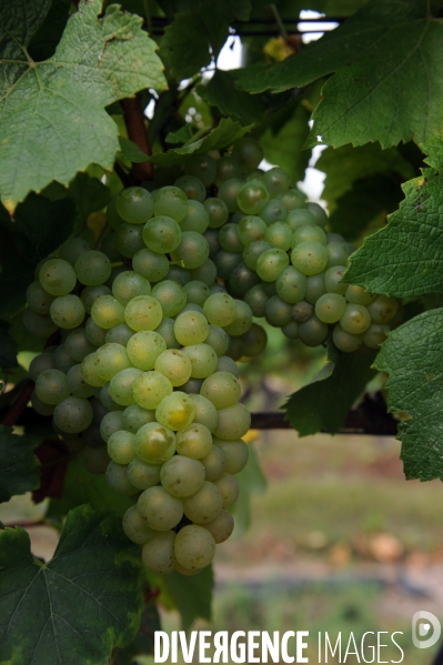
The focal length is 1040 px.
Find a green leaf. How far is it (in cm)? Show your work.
Pixel: (203, 144)
Edge pixels: (154, 163), (251, 126)
Apparent size = √((251 - 154)² + (163 - 126)²) = 104 px
Physical size ≈ 3.7 cm
Distance from the camera = focal length · physical size / apparent size = 1040 · 3.7 / 104 = 37.0 cm
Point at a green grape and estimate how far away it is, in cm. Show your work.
Pixel: (160, 509)
Edge pixels: (140, 494), (178, 522)
Apparent size = √((178 - 140)² + (522 - 494)²) = 47 px
Physical size ≈ 1.5 cm
Distance from the camera = focal length · physical size / apparent size = 1040 · 1.5 / 47 = 33.2 cm
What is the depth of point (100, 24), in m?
0.34
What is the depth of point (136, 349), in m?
0.35
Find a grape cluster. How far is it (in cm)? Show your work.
Pixel: (187, 339)
Edge pixels: (123, 525), (260, 149)
Apparent size = √((260 - 123)² + (525 - 149)²) = 400 px
Physical size ≈ 14.1 cm
Distance from the camera = focal length · physical size / apparent size = 1040 · 14.1 / 400 = 36.7 cm
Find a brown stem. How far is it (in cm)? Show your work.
Pixel: (138, 135)
Edge pixels: (130, 97), (146, 179)
Apparent size = √((146 - 130)² + (179 - 97)²) = 84 px
Physical size ≈ 3.2 cm
Distance from the camera = focal length · physical size / apparent size = 1040 · 3.2 / 84 = 39.6 cm
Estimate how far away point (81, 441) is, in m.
0.38
